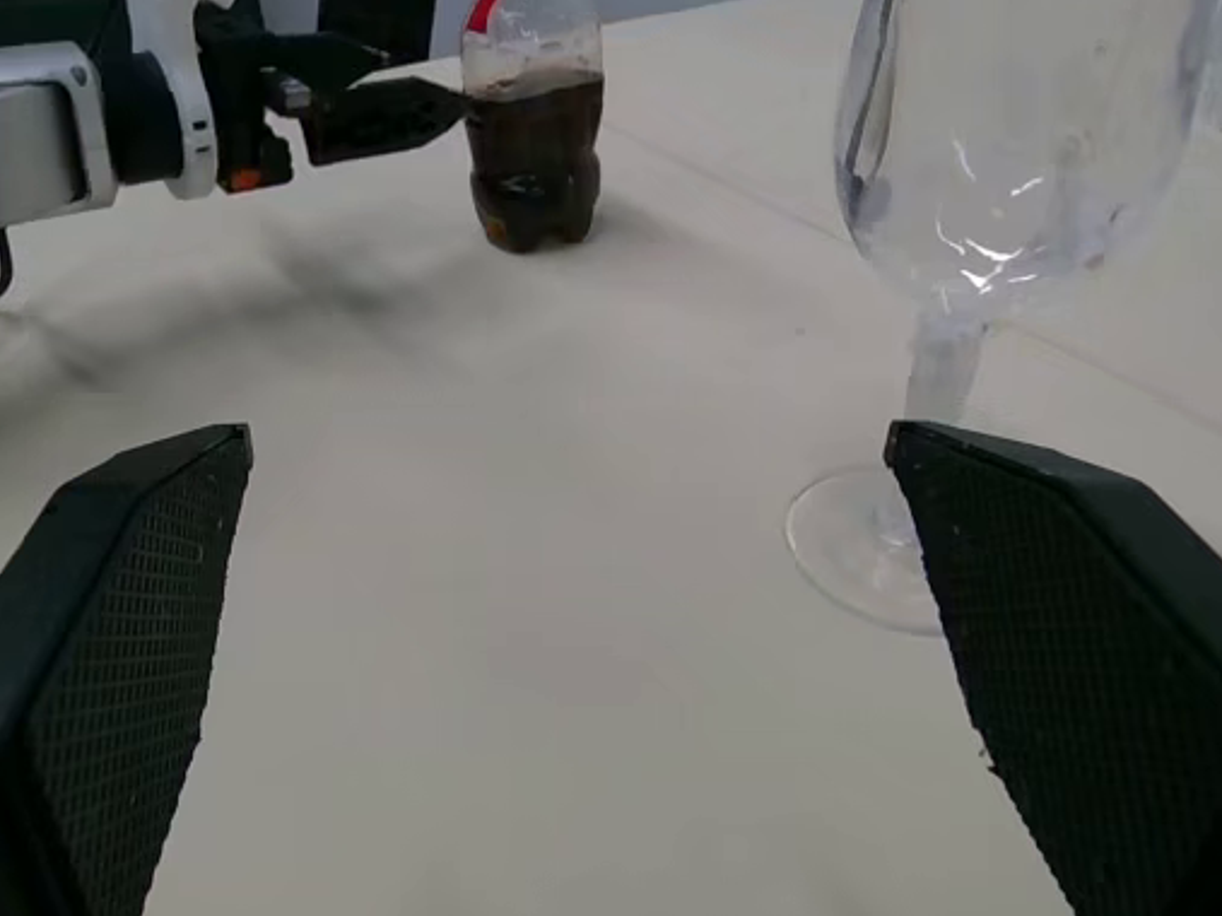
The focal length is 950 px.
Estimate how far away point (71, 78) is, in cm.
32.5
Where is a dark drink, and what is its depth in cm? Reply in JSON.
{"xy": [531, 131], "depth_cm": 41.8}
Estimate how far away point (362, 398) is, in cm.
36.1
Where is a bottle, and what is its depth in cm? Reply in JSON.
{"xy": [531, 61], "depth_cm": 40.4}
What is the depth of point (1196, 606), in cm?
6.3
